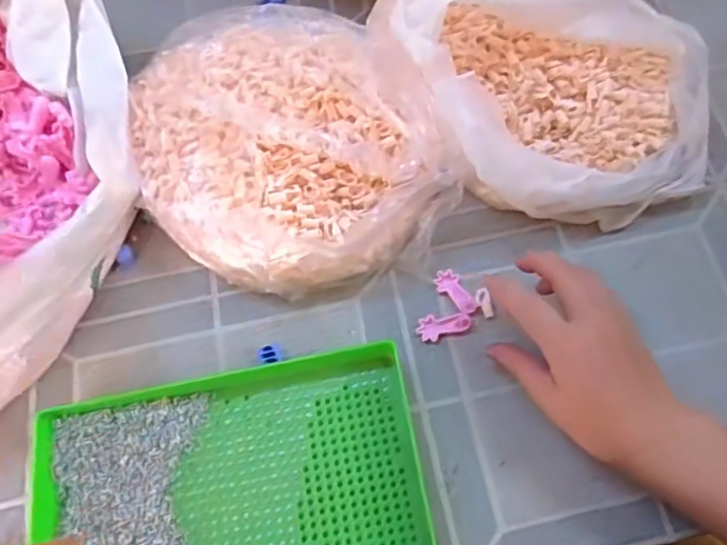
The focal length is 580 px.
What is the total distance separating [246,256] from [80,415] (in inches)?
6.16

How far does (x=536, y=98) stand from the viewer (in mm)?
461

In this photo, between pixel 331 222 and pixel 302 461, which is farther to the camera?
pixel 331 222

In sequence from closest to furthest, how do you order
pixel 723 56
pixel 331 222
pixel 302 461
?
pixel 302 461 < pixel 331 222 < pixel 723 56

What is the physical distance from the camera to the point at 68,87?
46.7 centimetres

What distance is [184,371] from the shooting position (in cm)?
44.8

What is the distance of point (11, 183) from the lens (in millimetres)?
497

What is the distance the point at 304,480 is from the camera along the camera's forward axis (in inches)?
15.68

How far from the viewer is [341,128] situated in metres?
0.457

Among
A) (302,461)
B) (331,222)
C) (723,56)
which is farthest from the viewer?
(723,56)

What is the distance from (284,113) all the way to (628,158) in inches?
10.70

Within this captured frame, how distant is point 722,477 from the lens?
32.3 cm

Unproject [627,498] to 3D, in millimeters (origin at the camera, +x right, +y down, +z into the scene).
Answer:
(176, 150, 378)

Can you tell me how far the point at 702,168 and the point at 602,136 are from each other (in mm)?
82

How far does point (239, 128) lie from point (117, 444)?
0.786ft

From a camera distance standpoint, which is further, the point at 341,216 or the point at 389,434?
the point at 341,216

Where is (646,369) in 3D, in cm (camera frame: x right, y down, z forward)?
(17.8, 6.1, 35.6)

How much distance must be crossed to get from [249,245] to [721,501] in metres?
0.336

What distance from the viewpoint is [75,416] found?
417 millimetres

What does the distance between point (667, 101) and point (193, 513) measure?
0.471m

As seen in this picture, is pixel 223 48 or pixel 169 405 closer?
pixel 169 405

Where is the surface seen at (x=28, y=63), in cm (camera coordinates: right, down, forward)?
(-25.7, -16.2, 46.6)

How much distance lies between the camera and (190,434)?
414mm
